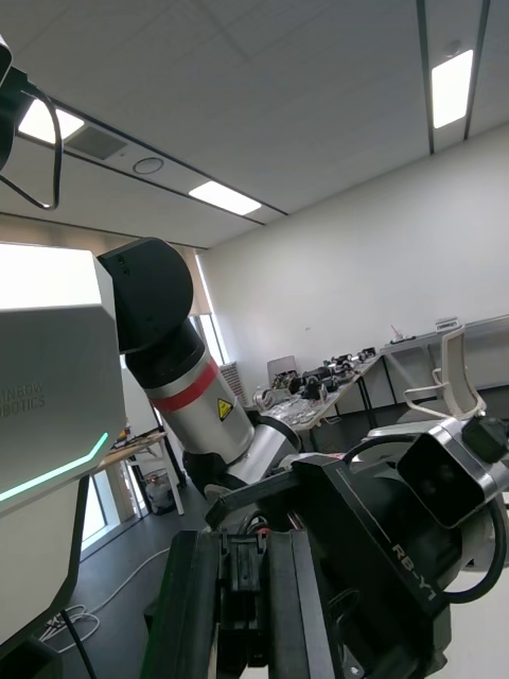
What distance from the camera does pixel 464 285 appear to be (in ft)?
14.21

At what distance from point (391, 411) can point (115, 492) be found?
3027 mm

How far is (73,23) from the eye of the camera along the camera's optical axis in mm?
1836

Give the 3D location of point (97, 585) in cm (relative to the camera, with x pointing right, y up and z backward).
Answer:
(-98.3, -158.6, -267.7)

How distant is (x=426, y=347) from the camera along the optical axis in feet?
15.16

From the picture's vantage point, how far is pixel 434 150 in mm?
4257

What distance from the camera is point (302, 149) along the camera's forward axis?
3.56 metres

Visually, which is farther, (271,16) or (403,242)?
(403,242)

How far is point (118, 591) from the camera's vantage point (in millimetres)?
2527

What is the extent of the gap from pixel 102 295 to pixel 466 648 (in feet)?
2.20

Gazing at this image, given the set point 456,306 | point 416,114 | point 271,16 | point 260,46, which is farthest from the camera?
point 456,306

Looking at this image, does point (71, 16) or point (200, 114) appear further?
point (200, 114)

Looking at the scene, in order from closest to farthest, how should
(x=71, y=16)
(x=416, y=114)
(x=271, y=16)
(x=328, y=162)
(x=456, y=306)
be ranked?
(x=71, y=16) < (x=271, y=16) < (x=416, y=114) < (x=328, y=162) < (x=456, y=306)

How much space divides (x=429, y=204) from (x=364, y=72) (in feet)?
6.77

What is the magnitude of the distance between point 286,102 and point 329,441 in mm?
3054

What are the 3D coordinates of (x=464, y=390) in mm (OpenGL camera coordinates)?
(1341, -312, -2570)

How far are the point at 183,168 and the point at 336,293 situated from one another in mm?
2381

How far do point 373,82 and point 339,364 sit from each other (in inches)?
91.50

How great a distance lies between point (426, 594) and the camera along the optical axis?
20.6 cm

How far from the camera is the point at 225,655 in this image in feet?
0.27

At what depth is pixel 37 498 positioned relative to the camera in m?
0.26

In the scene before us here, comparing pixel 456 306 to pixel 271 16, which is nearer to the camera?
pixel 271 16

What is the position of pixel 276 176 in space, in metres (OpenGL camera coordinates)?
(0.263, 1.565, -3.968)
